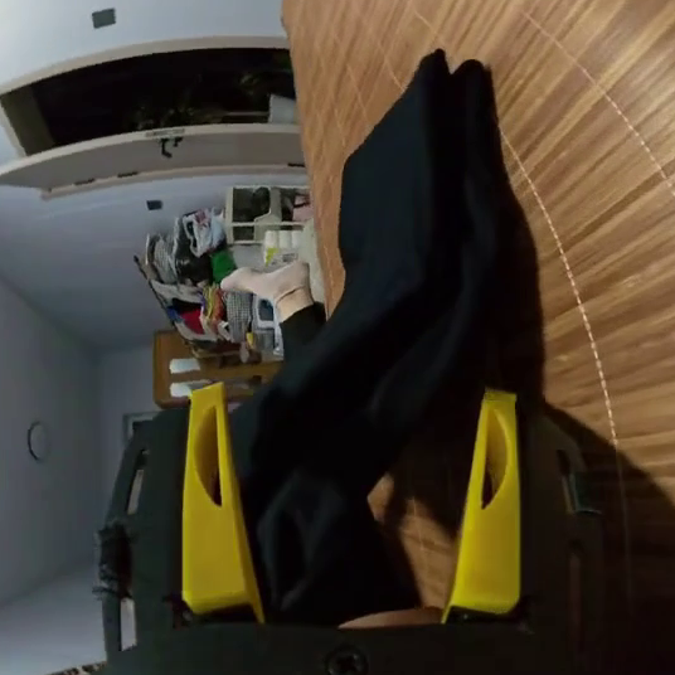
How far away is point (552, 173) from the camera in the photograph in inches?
5.01

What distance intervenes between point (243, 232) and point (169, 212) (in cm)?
66.0

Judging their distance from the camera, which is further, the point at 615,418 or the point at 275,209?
the point at 275,209

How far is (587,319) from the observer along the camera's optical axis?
11.6cm

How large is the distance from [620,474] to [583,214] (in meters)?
0.100

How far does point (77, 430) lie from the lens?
3.805 m

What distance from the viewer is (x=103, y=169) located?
1.711 meters

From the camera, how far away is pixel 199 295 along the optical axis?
8.644ft

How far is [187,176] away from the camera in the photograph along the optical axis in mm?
2159

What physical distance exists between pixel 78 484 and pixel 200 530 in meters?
5.096

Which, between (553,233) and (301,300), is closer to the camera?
(553,233)

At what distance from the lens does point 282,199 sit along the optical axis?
239.4 cm

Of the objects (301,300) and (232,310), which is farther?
(232,310)

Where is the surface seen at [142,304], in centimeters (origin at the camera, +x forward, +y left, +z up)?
(367.3, 218.5, 44.0)

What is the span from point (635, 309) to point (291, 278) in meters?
0.751

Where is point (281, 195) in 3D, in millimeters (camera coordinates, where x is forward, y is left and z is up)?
(2395, 394, 1000)

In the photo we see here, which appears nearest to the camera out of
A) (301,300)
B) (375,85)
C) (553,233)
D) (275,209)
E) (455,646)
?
(455,646)

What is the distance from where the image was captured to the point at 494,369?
0.557 feet

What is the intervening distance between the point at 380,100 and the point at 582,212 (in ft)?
0.823

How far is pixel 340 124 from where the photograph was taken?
1.355 feet

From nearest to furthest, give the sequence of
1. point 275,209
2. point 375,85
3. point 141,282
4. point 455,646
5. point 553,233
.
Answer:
point 455,646 < point 553,233 < point 375,85 < point 275,209 < point 141,282

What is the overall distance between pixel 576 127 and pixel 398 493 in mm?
295

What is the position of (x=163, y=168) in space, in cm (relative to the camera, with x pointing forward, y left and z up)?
(200.1, 110.0, 110.7)
